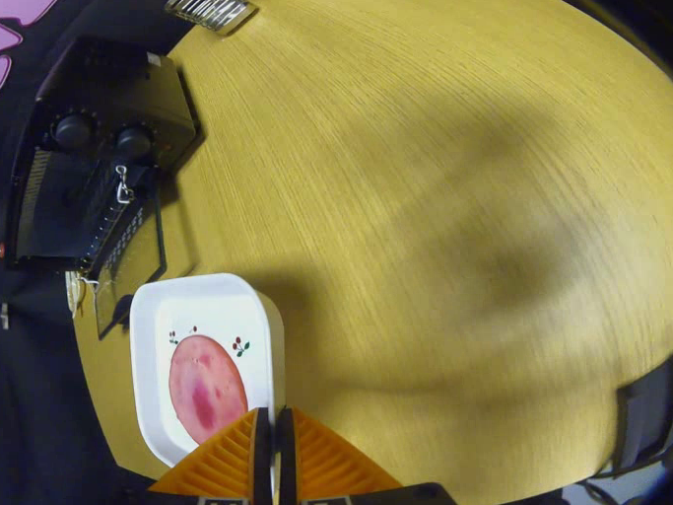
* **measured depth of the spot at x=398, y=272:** 18.5 cm
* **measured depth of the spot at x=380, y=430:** 16.9 cm
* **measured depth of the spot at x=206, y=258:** 27.7 cm
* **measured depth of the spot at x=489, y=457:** 13.0 cm
